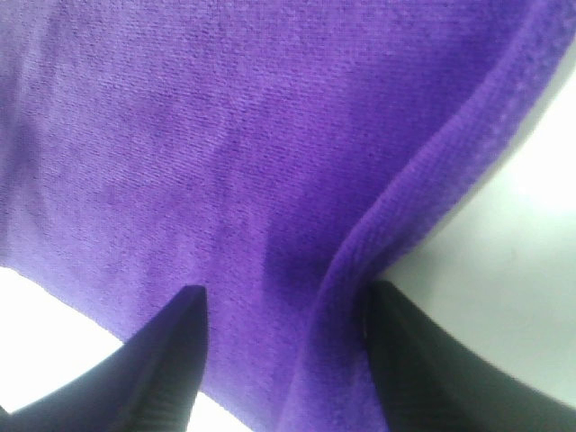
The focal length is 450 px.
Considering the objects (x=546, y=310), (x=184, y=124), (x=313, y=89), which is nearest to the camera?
(x=546, y=310)

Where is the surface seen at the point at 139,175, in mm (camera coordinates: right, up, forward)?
(-55, 9, 166)

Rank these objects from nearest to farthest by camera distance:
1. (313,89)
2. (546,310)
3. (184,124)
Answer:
(546,310)
(313,89)
(184,124)

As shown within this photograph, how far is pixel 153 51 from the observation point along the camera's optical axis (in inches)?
5.81

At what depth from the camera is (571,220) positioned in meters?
0.091

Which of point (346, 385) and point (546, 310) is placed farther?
point (346, 385)

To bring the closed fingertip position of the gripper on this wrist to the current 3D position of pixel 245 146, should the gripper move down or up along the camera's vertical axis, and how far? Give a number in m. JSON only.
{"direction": "up", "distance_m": 0.048}

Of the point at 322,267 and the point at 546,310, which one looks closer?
the point at 546,310

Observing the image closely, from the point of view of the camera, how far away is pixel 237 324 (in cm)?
15.1

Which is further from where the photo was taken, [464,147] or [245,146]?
[245,146]

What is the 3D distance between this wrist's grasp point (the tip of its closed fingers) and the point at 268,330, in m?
0.026

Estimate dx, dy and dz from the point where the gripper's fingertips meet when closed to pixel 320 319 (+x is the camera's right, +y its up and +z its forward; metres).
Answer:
(0.009, -0.003, 0.008)

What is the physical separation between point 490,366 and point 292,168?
0.071 m

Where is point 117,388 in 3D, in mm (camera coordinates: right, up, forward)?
(-27, -30, 72)

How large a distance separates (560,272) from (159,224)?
126 millimetres

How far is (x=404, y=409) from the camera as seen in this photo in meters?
0.096

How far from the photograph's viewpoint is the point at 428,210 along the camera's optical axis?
0.350 feet

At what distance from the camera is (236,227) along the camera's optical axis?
14.3 centimetres

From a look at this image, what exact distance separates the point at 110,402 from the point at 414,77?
0.089 m

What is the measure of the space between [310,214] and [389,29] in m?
0.052

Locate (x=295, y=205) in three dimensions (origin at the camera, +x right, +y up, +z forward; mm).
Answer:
(2, -1, 129)

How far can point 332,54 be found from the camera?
0.115 meters

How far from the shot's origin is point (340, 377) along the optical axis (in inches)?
5.06

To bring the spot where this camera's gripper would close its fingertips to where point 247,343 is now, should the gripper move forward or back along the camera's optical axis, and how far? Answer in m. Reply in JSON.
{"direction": "forward", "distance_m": 0.030}

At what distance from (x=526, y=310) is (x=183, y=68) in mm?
117

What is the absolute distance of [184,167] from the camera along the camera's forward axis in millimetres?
152
